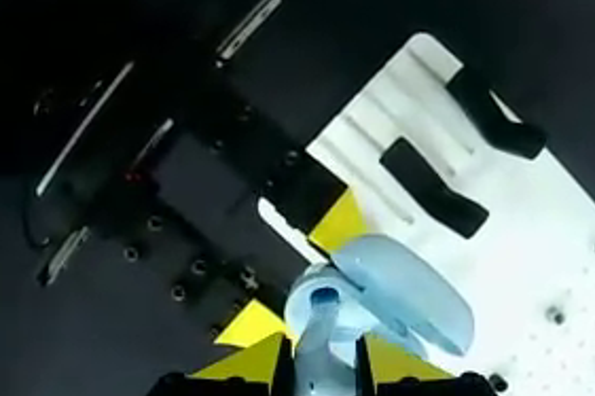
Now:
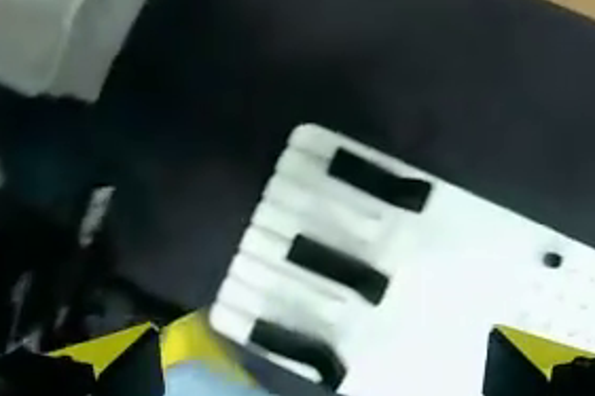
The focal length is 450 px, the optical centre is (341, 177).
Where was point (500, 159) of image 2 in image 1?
[587, 140]
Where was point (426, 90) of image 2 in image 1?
[542, 50]
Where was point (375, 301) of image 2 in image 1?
[466, 234]
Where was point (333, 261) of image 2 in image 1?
[426, 178]
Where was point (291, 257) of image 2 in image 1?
[382, 159]
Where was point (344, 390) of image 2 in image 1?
hidden
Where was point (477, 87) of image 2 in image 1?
[584, 68]
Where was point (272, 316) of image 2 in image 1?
hidden
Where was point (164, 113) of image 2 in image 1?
out of view
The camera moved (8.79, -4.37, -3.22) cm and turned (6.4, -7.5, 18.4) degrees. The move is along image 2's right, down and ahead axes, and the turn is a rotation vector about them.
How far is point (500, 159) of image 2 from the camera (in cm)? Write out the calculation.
Match in image 1: (587, 140)
Lens distortion: too large to triangulate
Depth by eye ≈ 29.8 cm
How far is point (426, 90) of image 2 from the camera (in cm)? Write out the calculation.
Match in image 1: (542, 50)
Lens distortion: too large to triangulate
Depth by eye ≈ 31.1 cm
